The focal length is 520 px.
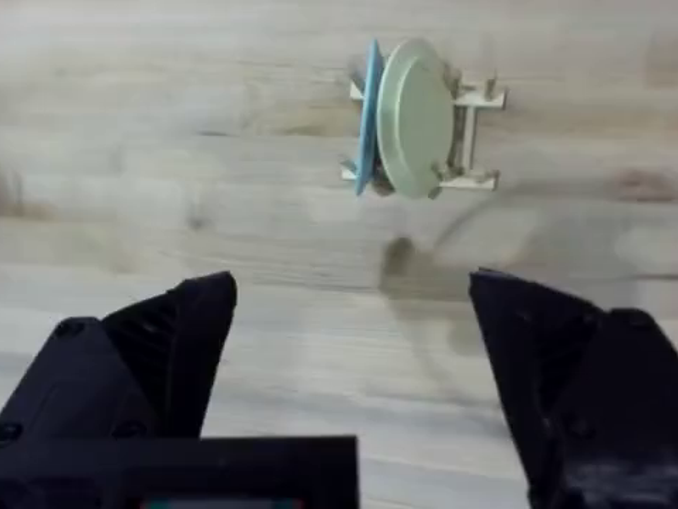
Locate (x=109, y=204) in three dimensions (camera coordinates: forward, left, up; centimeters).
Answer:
(51.0, 22.5, 4.9)

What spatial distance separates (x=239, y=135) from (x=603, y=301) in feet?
1.128

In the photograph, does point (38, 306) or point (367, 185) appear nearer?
point (367, 185)

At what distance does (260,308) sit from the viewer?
0.478 m

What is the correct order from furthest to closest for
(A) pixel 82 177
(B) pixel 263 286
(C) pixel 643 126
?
1. (A) pixel 82 177
2. (B) pixel 263 286
3. (C) pixel 643 126

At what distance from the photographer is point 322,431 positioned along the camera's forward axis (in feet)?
1.538

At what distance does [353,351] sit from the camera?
459mm

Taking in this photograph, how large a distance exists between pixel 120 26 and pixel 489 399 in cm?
48.5

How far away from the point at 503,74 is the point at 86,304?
1.464ft

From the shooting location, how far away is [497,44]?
422mm

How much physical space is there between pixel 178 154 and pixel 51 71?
0.165 metres

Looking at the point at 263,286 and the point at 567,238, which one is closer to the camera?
the point at 567,238

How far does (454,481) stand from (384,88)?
1.076 ft

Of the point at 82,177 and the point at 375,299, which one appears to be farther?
the point at 82,177

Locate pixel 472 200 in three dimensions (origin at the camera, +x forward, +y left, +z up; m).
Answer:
(0.430, -0.112, 0.046)

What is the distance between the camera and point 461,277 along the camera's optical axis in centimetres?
43.5

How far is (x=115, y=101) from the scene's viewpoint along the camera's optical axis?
504 mm

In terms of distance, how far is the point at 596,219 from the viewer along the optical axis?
40.9cm

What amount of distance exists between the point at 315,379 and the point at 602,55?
0.361 metres

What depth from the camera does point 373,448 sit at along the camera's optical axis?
1.501 feet

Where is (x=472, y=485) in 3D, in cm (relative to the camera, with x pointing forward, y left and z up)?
(43.8, -11.3, -19.6)

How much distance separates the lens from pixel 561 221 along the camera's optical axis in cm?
41.5

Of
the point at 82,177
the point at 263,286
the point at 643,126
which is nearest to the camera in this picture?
the point at 643,126
